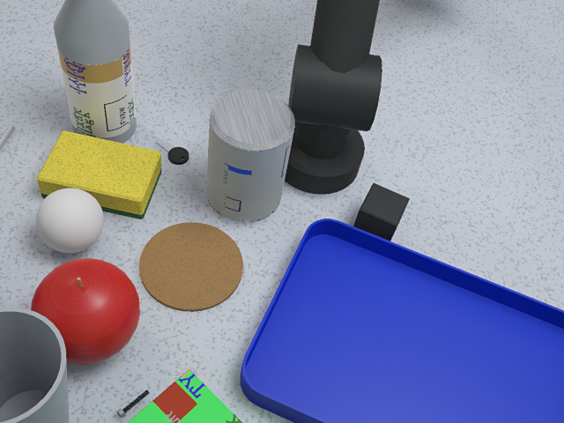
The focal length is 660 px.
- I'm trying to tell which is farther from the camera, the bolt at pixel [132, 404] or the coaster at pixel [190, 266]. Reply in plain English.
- Checking the bolt at pixel [132, 404] against the coaster at pixel [190, 266], the farther from the camera turns out to be the coaster.
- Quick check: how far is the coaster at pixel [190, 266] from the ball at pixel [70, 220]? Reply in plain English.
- The straight-line distance between the coaster at pixel [190, 266] and the ball at pixel [70, 220] is 11.2cm.
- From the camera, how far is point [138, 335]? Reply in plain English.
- The depth of point [138, 335] is 55.0cm.
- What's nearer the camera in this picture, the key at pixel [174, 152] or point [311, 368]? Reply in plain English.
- In the comparison between the key at pixel [174, 152] and point [311, 368], the closer to the camera is point [311, 368].
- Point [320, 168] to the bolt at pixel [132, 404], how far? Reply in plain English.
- The distance of point [320, 168] from the bolt at pixel [132, 404] is about 27.7cm.
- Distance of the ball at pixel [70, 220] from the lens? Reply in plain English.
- The ball at pixel [70, 220] appears at a camera distance of 55.0cm.
